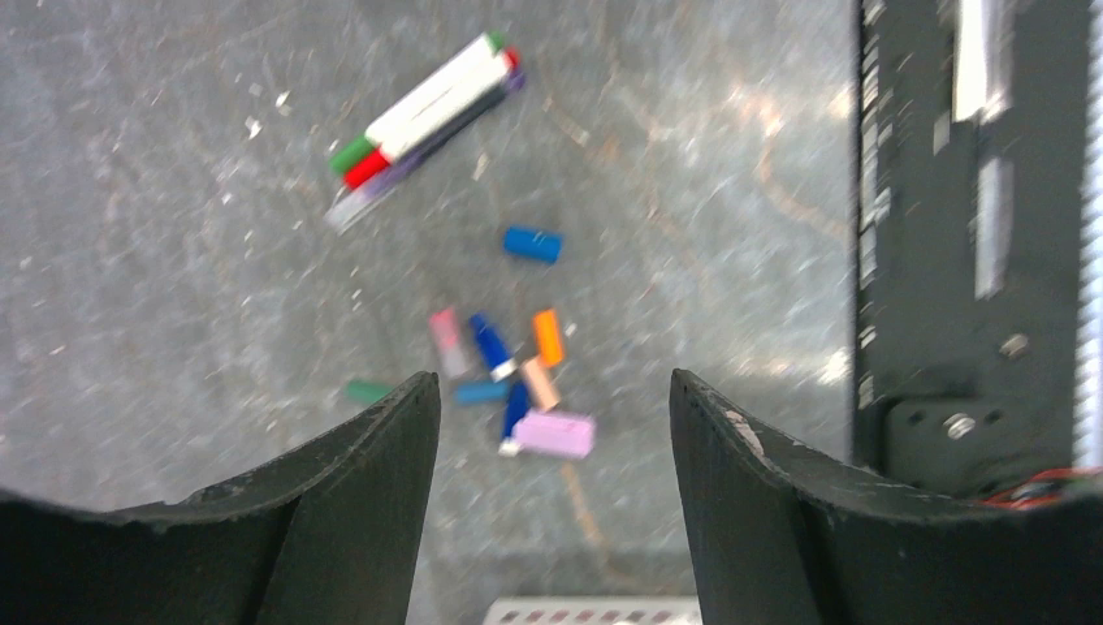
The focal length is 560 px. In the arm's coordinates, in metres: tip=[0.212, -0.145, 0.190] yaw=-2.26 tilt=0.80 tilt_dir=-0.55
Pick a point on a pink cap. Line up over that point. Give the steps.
Pink cap: pixel (549, 432)
Going straight down, the gripper lands at: (600, 317)
Gap right in the picture ≈ -0.028 m
Gap up in the picture ≈ -0.065 m
Picture right, in the arm's axes = (cos(yaw), sin(yaw)) = (cos(-2.26), sin(-2.26)) = (-0.636, -0.772)
Picture up, in the arm's axes = (-sin(yaw), cos(yaw)) = (0.772, -0.636)
Move = gap right * picture right + gap up * picture up = -0.028 * (-0.636, -0.772) + (-0.065) * (0.772, -0.636) = (-0.032, 0.063) m
Goal = tip + move = (0.212, -0.145) + (-0.032, 0.063) = (0.180, -0.082) m
Distance to move = sqrt((-0.032)^2 + 0.063^2) = 0.071 m
Lined up before the move (within 0.02 m)? 0.071 >= 0.02, so no
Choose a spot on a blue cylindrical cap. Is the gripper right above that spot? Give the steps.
Blue cylindrical cap: pixel (530, 241)
Going straight down, the gripper lands at: (600, 317)
Gap right in the picture ≈ -0.039 m
Gap up in the picture ≈ 0.044 m
Picture right, in the arm's axes = (cos(yaw), sin(yaw)) = (cos(-2.26), sin(-2.26)) = (-0.636, -0.772)
Picture up, in the arm's axes = (-sin(yaw), cos(yaw)) = (0.772, -0.636)
Move = gap right * picture right + gap up * picture up = -0.039 * (-0.636, -0.772) + 0.044 * (0.772, -0.636) = (0.059, 0.002) m
Goal = tip + move = (0.212, -0.145) + (0.059, 0.002) = (0.271, -0.143) m
Distance to move = sqrt(0.059^2 + 0.002^2) = 0.059 m
Lined up (within 0.02 m)? 0.059 >= 0.02, so no
